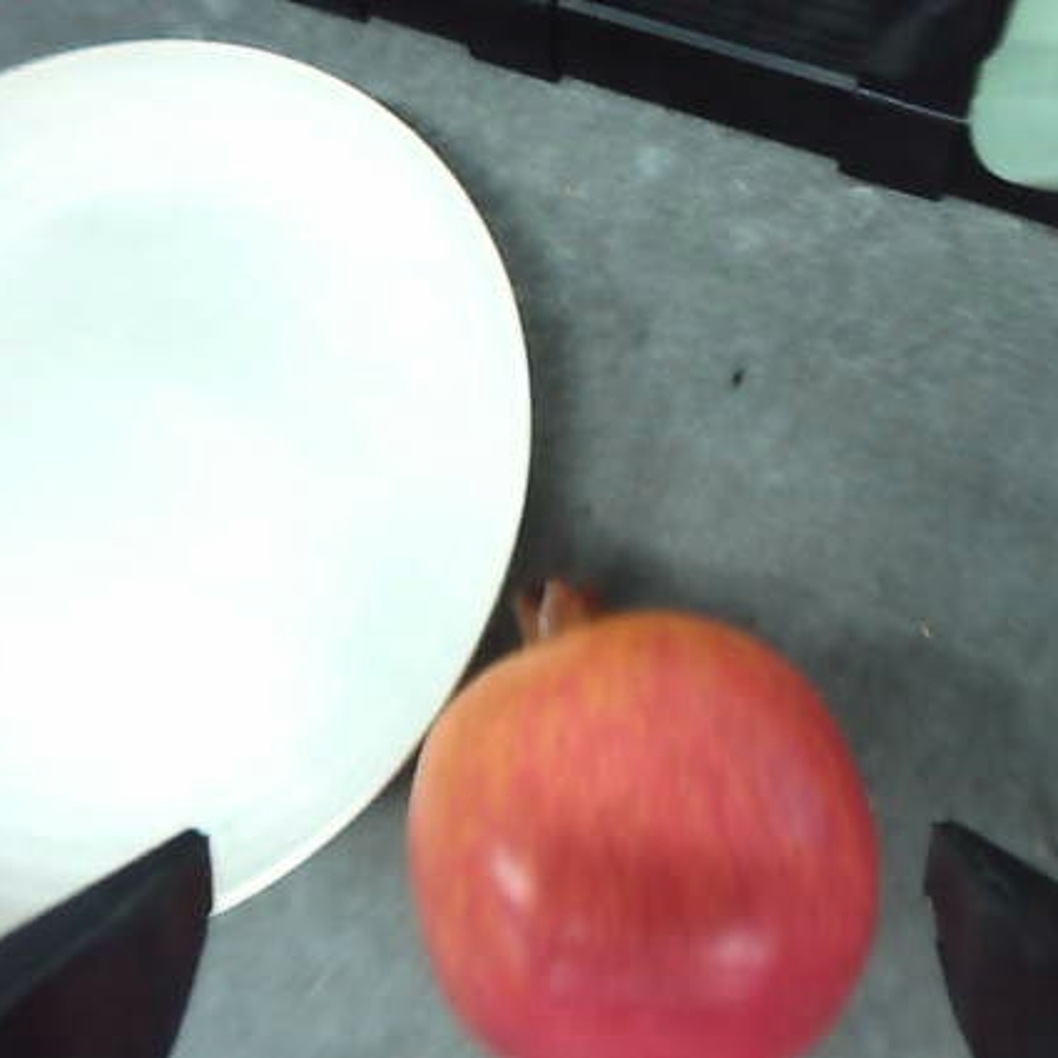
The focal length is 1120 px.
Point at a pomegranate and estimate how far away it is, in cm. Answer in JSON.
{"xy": [641, 840], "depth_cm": 15.7}
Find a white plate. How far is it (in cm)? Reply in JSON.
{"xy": [143, 367], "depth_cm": 26.8}
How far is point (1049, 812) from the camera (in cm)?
21.5
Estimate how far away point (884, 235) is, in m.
0.24
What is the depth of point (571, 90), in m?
0.27
